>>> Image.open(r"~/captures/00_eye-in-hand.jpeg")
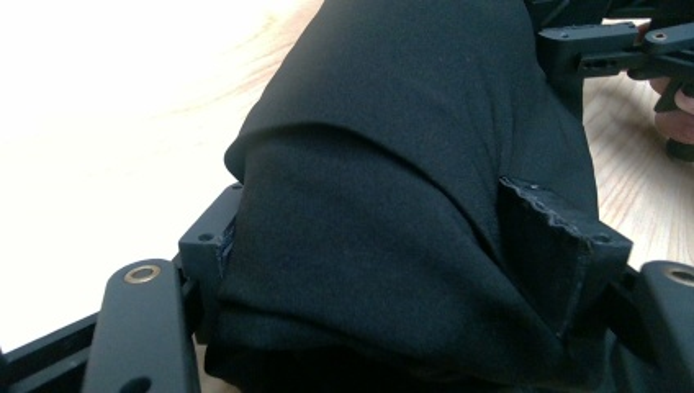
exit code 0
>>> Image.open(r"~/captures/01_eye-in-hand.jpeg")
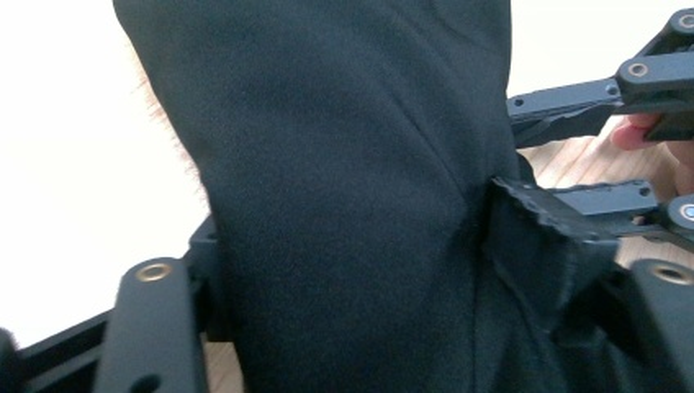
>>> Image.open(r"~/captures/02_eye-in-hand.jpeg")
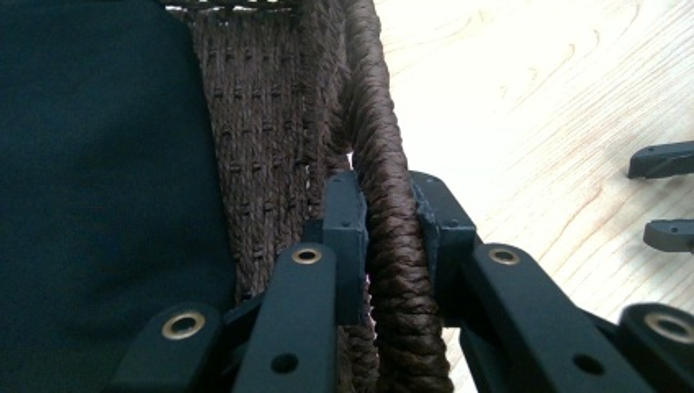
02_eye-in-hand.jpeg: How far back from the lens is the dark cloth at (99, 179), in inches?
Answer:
about 5.5 in
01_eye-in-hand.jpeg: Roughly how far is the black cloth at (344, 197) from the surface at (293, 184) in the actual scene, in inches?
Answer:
about 0.5 in
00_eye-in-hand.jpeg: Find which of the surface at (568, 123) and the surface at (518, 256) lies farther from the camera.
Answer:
the surface at (568, 123)
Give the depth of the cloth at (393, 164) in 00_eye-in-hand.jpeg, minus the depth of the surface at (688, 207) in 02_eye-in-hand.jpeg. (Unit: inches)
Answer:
-6.5 in
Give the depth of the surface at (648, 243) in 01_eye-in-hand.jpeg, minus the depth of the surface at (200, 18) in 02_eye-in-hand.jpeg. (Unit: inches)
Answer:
-2.7 in
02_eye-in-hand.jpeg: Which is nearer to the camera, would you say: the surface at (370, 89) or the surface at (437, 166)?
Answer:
the surface at (370, 89)
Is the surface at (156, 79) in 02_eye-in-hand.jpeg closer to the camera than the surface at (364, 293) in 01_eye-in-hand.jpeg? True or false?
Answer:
false
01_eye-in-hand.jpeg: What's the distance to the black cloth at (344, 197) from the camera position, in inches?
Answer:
about 3.2 in
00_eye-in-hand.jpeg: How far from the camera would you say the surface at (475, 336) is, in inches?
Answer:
about 2.7 in
